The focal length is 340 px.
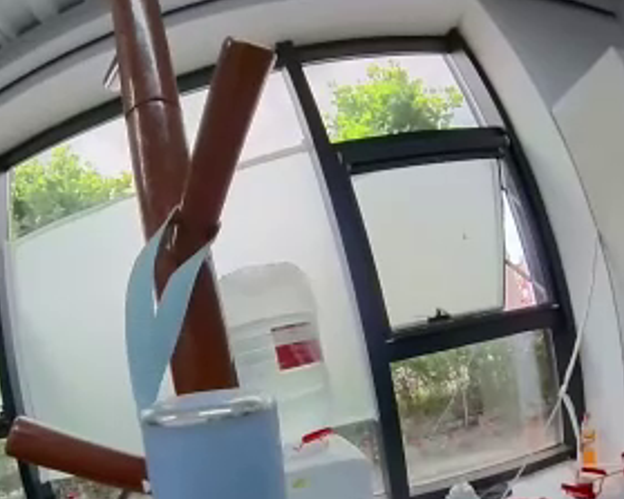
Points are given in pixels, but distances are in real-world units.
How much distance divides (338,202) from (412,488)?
123.3 cm

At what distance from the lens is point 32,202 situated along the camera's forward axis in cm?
149.5

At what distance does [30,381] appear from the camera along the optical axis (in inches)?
46.96

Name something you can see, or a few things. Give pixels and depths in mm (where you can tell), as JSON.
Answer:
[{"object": "flat pale-blue strap", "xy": [153, 316]}, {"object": "slanting peg", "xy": [213, 159], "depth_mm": 127}]

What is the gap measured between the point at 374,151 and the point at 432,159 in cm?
28.5

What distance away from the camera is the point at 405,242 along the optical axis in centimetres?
151.2

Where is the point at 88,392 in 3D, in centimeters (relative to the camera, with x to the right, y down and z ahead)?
(-101.0, 59.7, 120.9)

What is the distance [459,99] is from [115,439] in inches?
94.90

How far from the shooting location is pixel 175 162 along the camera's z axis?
0.160 m

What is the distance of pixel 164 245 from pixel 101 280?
1531 mm

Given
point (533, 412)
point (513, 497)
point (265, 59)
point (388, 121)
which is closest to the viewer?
point (265, 59)

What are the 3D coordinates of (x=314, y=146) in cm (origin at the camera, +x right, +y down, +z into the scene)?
(1.6, -44.2, 152.9)

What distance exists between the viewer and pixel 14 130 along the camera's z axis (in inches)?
57.88

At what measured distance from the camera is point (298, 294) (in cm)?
80.9

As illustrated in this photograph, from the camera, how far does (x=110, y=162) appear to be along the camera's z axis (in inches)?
62.12

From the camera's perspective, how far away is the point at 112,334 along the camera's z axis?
1.304 m

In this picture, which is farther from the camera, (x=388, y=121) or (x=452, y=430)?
(x=388, y=121)
